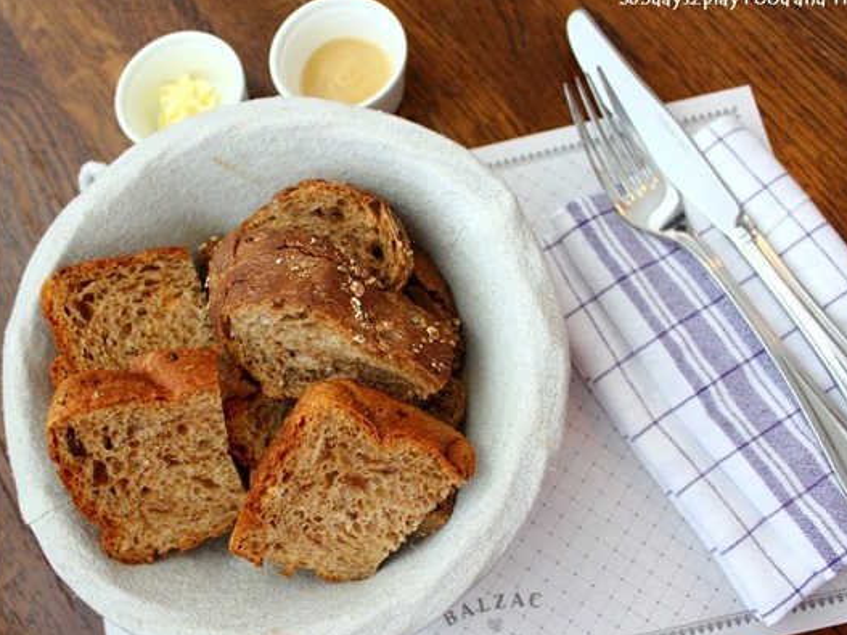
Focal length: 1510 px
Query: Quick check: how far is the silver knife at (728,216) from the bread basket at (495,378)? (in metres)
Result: The Euclidean distance from the silver knife at (728,216) to the bread basket at (495,378) measures 0.128 metres.
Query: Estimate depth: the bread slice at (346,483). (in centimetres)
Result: The camera sees the bread slice at (346,483) at a depth of 52.7 centimetres.
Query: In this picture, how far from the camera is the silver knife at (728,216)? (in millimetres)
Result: Looking through the camera, the silver knife at (728,216) is about 598 millimetres away.
